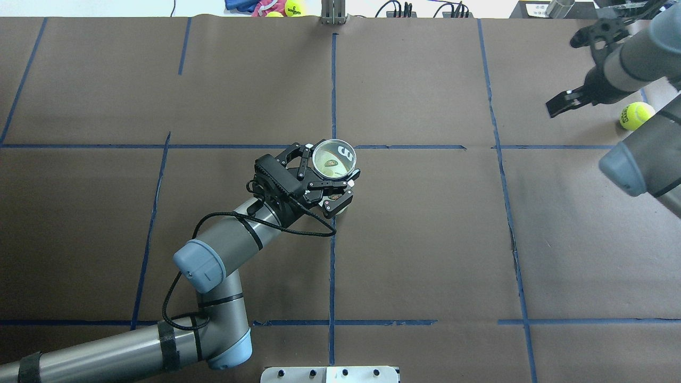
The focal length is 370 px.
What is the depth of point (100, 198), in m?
0.846
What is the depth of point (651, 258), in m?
0.814
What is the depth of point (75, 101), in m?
0.934
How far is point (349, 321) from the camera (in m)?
0.759
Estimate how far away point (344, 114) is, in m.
0.933
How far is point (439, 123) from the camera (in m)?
0.921
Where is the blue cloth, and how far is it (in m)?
(249, 5), 1.164 m
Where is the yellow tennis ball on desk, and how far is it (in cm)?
(293, 8), 112.3 cm
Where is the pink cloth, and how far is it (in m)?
(280, 7), 1.148 m
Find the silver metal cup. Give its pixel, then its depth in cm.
(557, 9), 106.7 cm
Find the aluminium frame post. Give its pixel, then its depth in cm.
(333, 13), 99.4 cm
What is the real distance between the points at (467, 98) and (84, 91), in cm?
96.9
